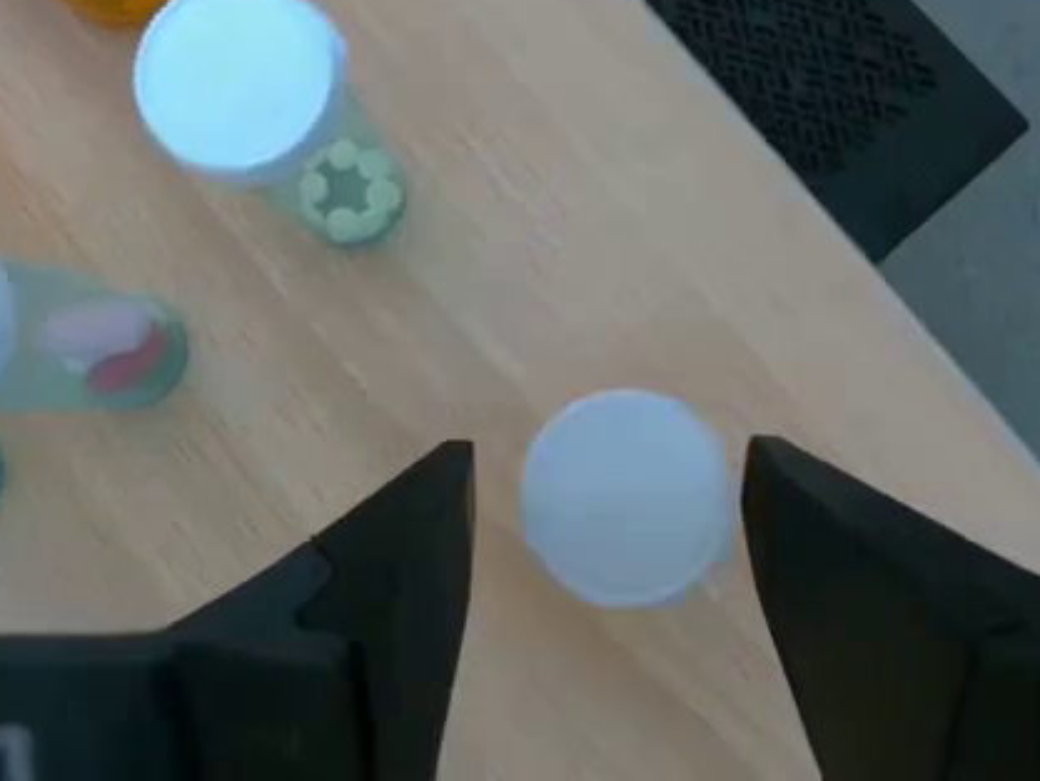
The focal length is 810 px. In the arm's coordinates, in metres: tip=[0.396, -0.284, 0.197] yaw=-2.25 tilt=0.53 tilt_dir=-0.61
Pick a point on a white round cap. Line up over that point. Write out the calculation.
White round cap: pixel (629, 505)
Going straight down, the gripper lands at: (617, 472)
Offset right in the image ≈ 0.000 m
Offset up in the image ≈ -0.004 m
Image right, in the arm's axes = (cos(yaw), sin(yaw)) = (cos(-2.25), sin(-2.25)) = (-0.628, -0.778)
Image up, in the arm's axes = (-sin(yaw), cos(yaw)) = (0.778, -0.628)
Move = offset right × image right + offset up × image up = 0.000 × (-0.628, -0.778) + (-0.004) × (0.778, -0.628) = (-0.003, 0.003) m
New position = tip + move = (0.396, -0.284) + (-0.003, 0.003) = (0.393, -0.281) m
Distance to move = √((-0.003)² + 0.003²) = 0.004 m
Lined up before moving (within 0.02 m)? 0.004 < 0.02, so yes
